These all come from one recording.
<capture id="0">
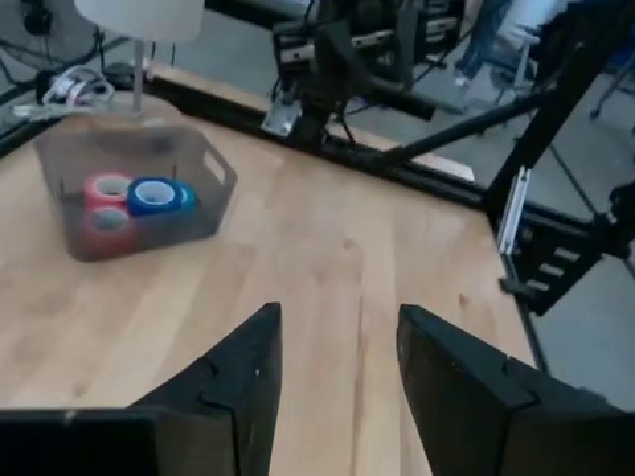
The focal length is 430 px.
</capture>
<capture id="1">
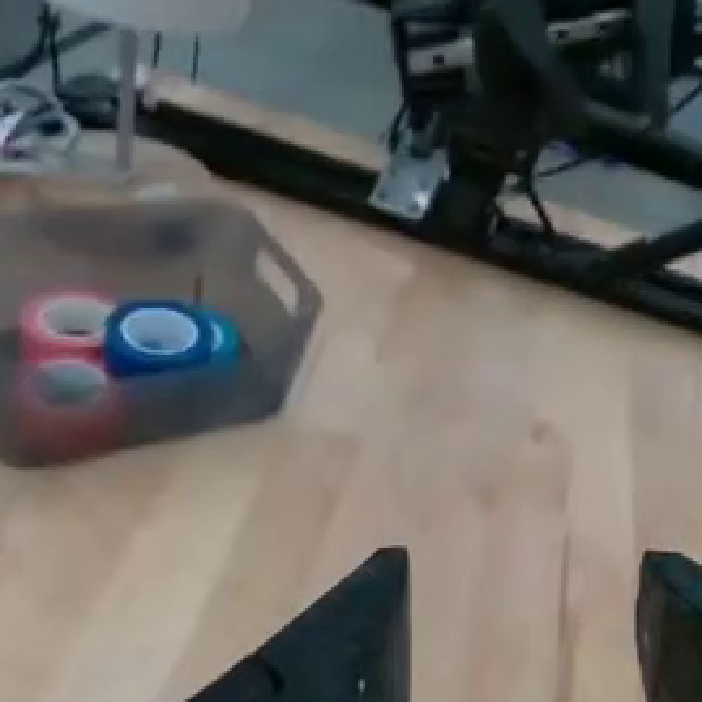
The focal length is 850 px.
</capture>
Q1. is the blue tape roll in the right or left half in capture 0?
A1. left

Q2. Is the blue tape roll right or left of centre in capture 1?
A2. left

